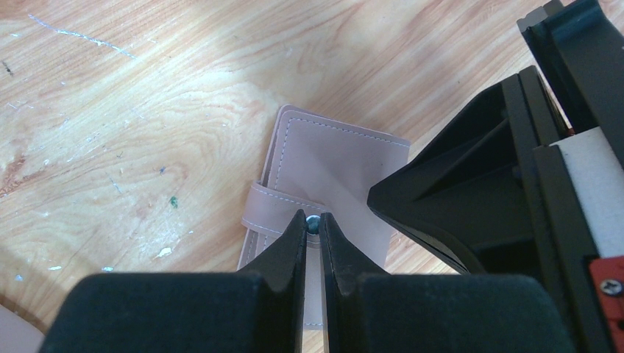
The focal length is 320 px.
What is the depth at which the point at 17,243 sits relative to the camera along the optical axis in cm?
14.1

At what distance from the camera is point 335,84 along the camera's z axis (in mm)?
175

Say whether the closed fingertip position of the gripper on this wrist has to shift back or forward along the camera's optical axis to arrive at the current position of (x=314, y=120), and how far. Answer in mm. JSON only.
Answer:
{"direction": "forward", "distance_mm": 20}

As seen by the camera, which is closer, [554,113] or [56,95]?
[554,113]

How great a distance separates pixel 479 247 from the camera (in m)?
0.086

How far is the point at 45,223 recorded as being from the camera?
143 mm

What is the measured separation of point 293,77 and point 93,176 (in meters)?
0.108

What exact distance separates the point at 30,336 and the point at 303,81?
17.0 centimetres

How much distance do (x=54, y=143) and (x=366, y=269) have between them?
149mm

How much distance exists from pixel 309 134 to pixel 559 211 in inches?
4.90

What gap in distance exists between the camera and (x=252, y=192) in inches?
6.48

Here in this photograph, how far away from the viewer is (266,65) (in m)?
0.164

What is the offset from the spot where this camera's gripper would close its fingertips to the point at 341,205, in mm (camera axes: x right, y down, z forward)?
(14, -4, 28)

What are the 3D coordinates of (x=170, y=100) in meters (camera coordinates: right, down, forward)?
(-0.071, -0.038, 0.153)

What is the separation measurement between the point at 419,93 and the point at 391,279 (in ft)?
0.578

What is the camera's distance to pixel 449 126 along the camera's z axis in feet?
0.403

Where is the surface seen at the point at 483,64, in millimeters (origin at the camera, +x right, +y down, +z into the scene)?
(105, -74, 201)

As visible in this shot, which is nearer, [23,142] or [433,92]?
[23,142]

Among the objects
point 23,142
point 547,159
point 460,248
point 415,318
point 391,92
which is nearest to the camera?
point 415,318

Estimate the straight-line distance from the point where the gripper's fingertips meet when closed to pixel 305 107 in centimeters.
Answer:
6.2

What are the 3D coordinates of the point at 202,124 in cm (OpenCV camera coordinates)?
(-5.7, -2.7, 15.8)

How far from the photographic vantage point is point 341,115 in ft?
0.583

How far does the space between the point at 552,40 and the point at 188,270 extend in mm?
172

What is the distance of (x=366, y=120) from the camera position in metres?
0.182

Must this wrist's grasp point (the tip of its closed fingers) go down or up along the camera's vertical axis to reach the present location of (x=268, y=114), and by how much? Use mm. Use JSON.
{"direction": "up", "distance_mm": 53}

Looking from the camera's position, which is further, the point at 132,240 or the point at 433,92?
the point at 433,92

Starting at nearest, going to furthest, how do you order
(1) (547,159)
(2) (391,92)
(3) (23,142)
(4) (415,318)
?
(4) (415,318)
(1) (547,159)
(3) (23,142)
(2) (391,92)
